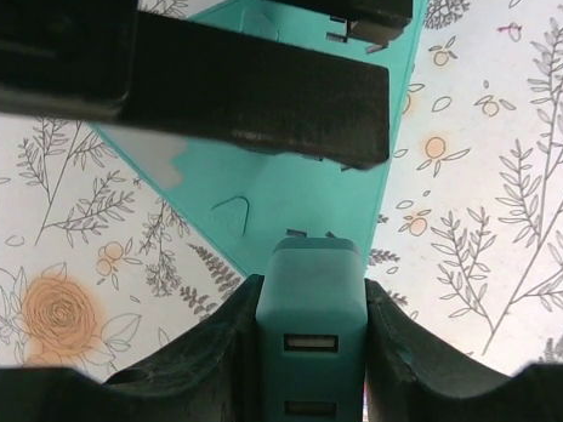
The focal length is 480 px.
(1) What's the camera depth reading for point 479,354, in inches? Round it. Reply in plain English.
Solution: It's 8 inches away.
(2) Is the teal triangular socket at 290,197 less than 4 inches out from the lens?
Solution: No.
(3) Looking at this photo, what's the depth of the teal plug at 311,354, in inches? Round it. Reply in plain English.
Solution: Roughly 4 inches.
(4) What depth does the camera see point 506,363 at, in inches? Round it. Reply in plain English.
Solution: Close to 8 inches.
